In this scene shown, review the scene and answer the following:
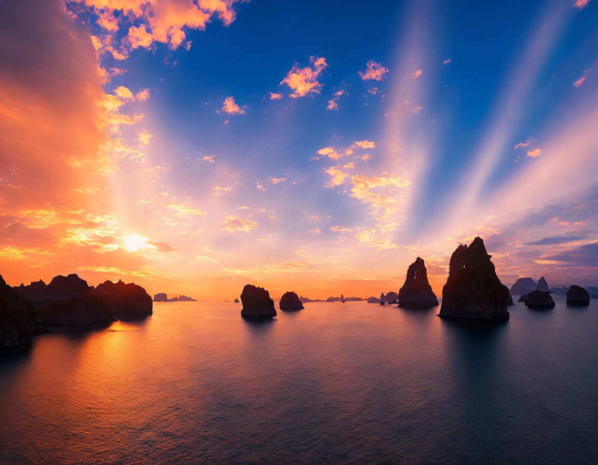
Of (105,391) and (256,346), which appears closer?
(105,391)

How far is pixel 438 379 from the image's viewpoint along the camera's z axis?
148ft

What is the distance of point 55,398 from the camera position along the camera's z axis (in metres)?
37.9

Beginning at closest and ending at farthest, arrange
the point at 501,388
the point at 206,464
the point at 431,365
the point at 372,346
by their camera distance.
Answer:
1. the point at 206,464
2. the point at 501,388
3. the point at 431,365
4. the point at 372,346

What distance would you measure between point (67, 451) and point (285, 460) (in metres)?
20.5

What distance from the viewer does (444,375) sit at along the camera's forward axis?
47.3m

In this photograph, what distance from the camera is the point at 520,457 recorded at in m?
24.2

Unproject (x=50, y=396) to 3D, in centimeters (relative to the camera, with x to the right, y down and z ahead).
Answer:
(-3488, 2302, 3853)

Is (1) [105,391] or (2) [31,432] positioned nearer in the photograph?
(2) [31,432]

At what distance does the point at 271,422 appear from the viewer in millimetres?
31203

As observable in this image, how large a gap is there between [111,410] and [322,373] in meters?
31.9

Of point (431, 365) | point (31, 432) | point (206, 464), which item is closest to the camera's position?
point (206, 464)

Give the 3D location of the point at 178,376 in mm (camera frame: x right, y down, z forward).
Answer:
(-21532, 25700, 49062)

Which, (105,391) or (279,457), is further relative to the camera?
(105,391)

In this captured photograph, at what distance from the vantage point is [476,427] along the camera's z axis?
29422 mm

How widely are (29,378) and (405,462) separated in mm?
58524

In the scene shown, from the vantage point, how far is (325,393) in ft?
131

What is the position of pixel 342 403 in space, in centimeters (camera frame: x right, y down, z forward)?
(568, 2241, 3603)

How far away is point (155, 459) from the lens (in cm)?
2452

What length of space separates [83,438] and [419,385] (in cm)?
4291

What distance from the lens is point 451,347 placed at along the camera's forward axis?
69.3 m

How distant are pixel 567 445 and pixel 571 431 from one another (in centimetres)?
365

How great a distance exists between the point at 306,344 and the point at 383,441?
175 ft
